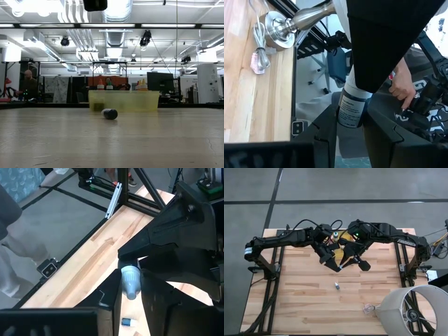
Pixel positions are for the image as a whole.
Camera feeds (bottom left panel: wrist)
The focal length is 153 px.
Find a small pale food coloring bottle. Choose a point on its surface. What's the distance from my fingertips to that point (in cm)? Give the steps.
Where the fingertips would meet: at (133, 276), depth ≈ 10.9 cm
Small pale food coloring bottle: at (130, 281), depth ≈ 10.4 cm
Forward = object depth - fingertip depth = 10.4 - 10.9 = -0.5 cm
Right of the fingertips ≈ -0.3 cm
Down from the fingertips ≈ 0.3 cm
Straight-line distance = √(forward² + right² + down²) = √((-0.5)² + (-0.3)² + 0.3²) = 0.7 cm
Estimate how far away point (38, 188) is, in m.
2.305
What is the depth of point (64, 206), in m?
2.039
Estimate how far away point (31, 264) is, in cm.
130.8
